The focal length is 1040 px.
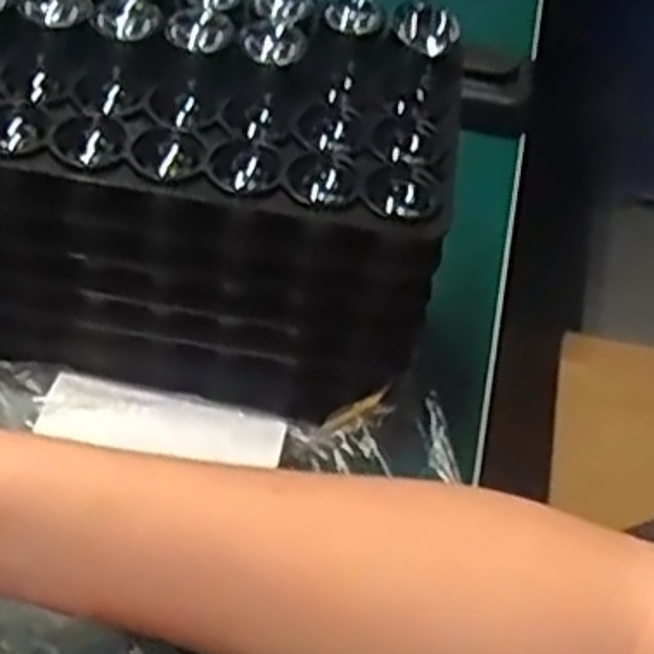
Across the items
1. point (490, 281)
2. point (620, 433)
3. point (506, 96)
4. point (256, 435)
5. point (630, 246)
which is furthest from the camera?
point (630, 246)

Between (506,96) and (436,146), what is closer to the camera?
(436,146)

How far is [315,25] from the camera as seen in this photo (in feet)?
1.131

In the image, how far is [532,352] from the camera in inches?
69.68

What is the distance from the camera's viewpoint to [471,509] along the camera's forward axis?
12.67 inches

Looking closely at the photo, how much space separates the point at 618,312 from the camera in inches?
68.48

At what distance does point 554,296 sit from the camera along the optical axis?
171.8 cm

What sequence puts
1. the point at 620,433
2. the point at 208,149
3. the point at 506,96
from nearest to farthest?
the point at 208,149, the point at 506,96, the point at 620,433

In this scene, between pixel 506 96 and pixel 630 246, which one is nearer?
pixel 506 96

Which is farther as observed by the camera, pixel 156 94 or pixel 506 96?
pixel 506 96

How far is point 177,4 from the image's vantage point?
1.120ft

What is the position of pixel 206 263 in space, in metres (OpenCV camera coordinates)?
(-0.038, -0.020, 0.332)

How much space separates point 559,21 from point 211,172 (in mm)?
1103

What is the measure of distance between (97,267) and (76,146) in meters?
0.042

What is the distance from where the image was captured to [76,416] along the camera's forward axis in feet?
1.123

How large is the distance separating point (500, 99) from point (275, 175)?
0.240m

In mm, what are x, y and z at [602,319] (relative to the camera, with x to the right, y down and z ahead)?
(458, -12, 1746)

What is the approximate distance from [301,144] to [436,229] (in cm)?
5.0

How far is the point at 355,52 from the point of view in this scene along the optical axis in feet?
1.138

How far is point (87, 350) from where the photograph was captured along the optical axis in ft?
1.201

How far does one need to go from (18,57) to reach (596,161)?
1.303m

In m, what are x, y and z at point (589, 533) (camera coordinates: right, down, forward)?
(0.082, 0.064, 0.325)

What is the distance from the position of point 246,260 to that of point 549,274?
141.8 centimetres
